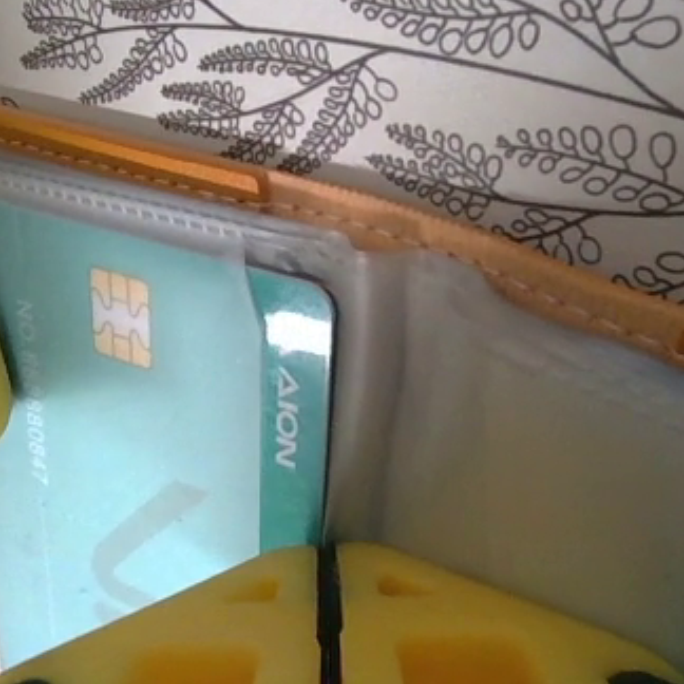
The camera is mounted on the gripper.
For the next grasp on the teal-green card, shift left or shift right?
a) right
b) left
b

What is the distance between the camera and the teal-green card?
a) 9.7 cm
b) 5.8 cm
a

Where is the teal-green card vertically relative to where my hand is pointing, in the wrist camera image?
1.1 cm up

